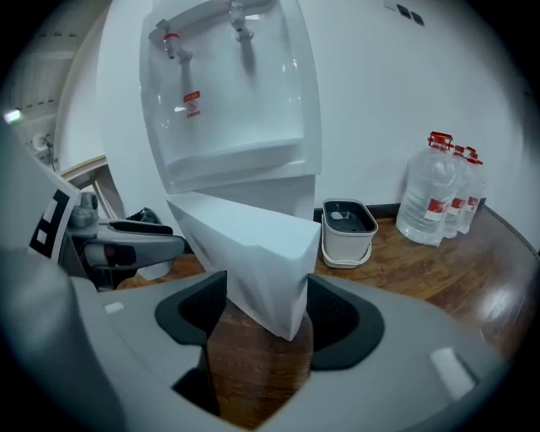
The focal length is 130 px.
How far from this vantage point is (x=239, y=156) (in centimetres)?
15.7

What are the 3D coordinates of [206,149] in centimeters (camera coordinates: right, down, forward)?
(-10.9, -10.9, 19.7)

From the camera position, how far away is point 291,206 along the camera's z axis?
0.26 metres

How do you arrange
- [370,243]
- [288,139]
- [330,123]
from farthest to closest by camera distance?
[330,123] → [370,243] → [288,139]

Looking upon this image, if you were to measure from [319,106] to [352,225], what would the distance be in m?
0.44

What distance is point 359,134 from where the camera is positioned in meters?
0.44

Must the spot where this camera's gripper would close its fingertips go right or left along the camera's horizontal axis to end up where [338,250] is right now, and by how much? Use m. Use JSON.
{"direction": "right", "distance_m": 0.234}

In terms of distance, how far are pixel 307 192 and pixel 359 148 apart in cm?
48.7

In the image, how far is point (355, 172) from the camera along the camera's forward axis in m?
0.53

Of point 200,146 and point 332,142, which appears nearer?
point 200,146

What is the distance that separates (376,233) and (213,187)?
72.1 cm

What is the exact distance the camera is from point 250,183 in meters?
0.22

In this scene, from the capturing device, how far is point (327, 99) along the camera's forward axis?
39.1cm

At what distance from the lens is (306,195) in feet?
0.79

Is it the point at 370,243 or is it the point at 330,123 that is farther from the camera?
the point at 330,123

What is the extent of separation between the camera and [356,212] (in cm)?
47.2

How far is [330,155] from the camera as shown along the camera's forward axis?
502 mm

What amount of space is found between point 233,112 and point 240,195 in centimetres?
14.0

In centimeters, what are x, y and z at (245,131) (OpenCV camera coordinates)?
(-3.7, -12.8, 18.0)

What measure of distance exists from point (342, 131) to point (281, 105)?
0.47 metres

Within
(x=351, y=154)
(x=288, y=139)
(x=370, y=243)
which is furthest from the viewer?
(x=351, y=154)

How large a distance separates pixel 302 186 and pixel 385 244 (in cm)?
55.9

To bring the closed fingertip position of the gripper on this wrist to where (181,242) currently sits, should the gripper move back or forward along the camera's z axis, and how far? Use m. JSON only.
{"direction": "forward", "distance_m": 0.024}

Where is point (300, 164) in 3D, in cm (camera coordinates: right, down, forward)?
(4.7, -7.0, 17.5)

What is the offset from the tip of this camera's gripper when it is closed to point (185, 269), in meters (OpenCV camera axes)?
(-0.379, 0.216, 0.390)

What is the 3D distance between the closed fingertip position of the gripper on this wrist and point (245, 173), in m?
0.14
